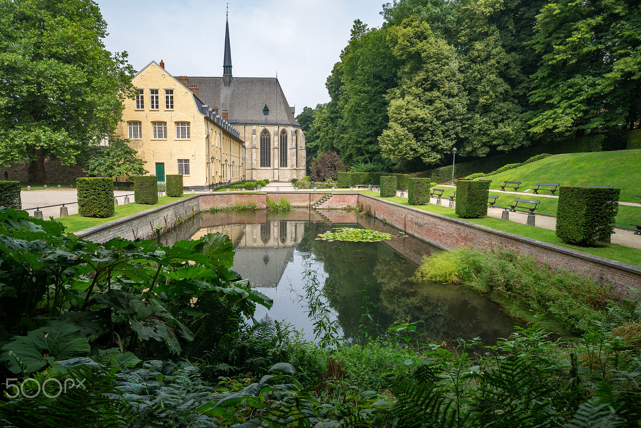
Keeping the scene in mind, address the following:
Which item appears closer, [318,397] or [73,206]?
[318,397]

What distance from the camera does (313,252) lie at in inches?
531

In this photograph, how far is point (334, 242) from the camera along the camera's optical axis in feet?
50.3

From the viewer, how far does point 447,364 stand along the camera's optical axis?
2.50 meters

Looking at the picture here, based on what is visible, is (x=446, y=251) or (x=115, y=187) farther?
(x=115, y=187)

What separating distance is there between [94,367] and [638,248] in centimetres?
1142

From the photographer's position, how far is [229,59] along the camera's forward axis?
161ft

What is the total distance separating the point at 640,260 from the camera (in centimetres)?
716

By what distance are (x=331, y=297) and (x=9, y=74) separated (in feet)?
76.5

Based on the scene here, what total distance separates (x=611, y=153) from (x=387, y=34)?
21462mm

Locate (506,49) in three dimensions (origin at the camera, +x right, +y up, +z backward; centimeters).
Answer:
(1681, 1482, -2991)

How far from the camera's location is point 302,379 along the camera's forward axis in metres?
3.36

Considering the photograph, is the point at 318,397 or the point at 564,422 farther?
the point at 318,397

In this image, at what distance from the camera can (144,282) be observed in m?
2.21

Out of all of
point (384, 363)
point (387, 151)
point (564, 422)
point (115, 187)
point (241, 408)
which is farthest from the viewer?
point (387, 151)

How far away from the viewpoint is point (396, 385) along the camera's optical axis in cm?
158

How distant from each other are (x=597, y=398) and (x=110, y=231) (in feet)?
40.2

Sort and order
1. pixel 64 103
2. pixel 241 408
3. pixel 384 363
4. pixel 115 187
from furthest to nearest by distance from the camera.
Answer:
pixel 115 187 → pixel 64 103 → pixel 384 363 → pixel 241 408

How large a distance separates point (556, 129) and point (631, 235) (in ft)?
63.1

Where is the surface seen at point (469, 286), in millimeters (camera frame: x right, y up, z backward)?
(4201, -2040, -9330)

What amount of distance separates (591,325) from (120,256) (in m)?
7.22

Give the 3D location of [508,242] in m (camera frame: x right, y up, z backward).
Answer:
(5.50, -0.83, -9.67)

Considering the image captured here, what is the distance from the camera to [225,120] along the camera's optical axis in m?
42.5
